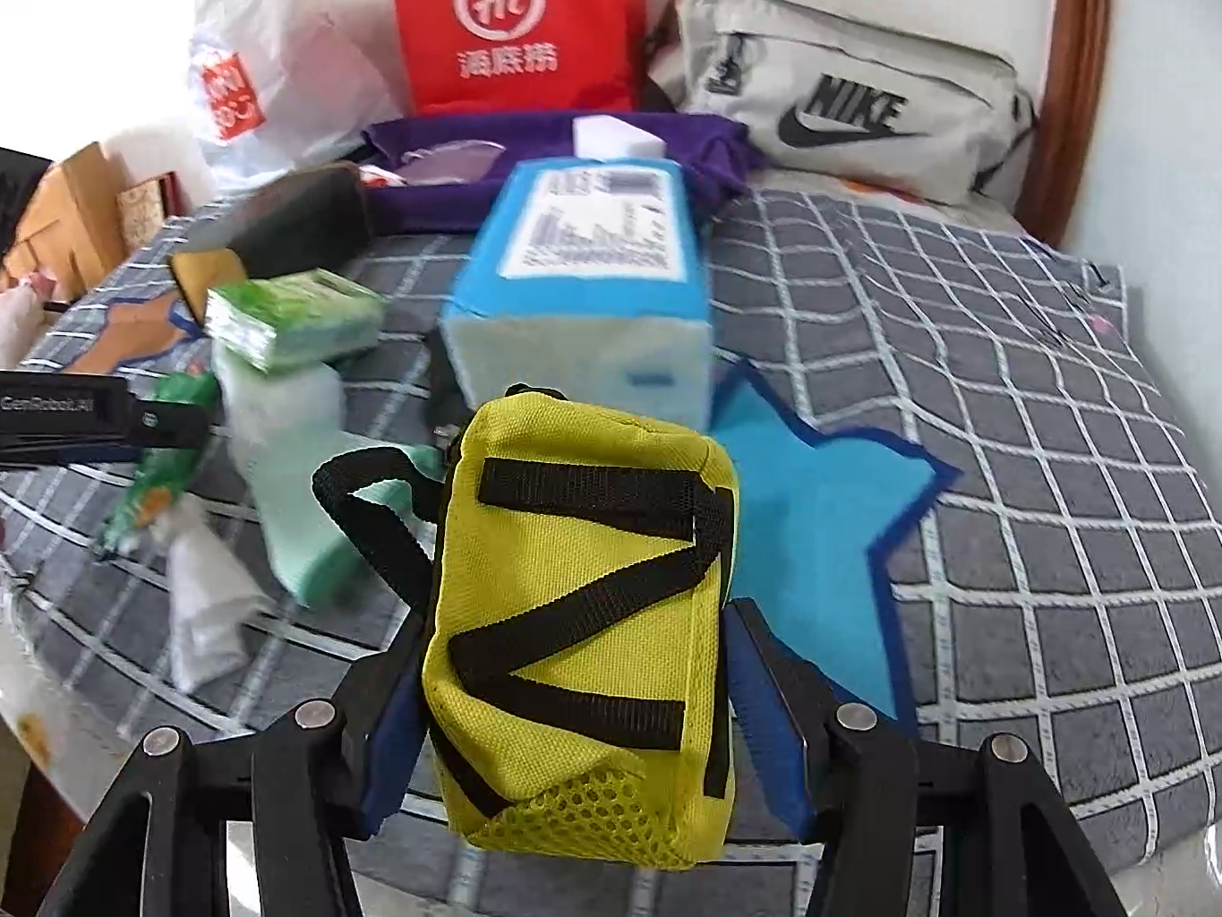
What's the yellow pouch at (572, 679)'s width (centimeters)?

Maybe 5.6 cm.

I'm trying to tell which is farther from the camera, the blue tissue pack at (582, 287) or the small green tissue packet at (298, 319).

The small green tissue packet, by depth.

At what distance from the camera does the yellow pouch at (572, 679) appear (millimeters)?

The depth is 97 mm.

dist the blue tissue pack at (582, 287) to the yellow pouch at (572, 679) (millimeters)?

126 mm or so.

